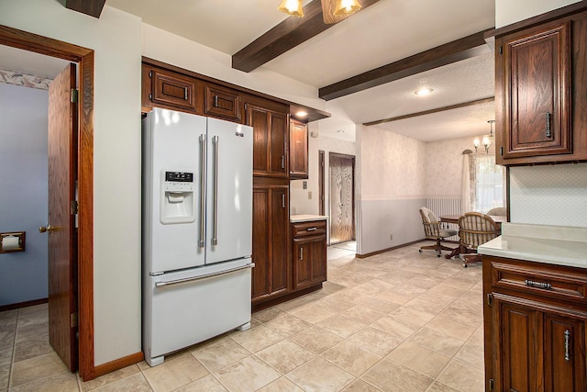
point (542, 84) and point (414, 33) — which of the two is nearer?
point (542, 84)

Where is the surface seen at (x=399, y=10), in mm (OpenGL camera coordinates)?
(788, 1378, -2158)

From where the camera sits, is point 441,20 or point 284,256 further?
point 284,256

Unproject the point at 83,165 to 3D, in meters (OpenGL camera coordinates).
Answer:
(-1.36, 0.20, -1.87)

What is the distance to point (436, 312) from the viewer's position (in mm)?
2922

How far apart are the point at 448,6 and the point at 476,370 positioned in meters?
2.56

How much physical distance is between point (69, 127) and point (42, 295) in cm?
234

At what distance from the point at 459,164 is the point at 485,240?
8.96 feet

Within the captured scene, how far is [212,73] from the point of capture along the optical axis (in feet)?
8.86

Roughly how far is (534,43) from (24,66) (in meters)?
4.38

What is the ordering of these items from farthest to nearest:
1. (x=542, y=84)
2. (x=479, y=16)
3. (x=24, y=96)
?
(x=24, y=96), (x=479, y=16), (x=542, y=84)

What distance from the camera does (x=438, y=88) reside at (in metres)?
3.68

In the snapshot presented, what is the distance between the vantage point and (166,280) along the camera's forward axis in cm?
202

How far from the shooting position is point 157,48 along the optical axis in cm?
237

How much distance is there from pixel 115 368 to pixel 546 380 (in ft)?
8.25

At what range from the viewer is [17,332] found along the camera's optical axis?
2.50 m

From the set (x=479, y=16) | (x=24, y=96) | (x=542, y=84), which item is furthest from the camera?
(x=24, y=96)

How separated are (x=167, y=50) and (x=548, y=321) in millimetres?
3103

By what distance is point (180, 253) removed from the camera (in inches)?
82.6

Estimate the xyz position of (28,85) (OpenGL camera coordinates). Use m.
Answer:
(-2.85, 1.18, -3.12)

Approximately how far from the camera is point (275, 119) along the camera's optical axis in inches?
121

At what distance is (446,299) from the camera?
10.7 ft

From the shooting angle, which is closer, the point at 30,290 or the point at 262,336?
the point at 262,336
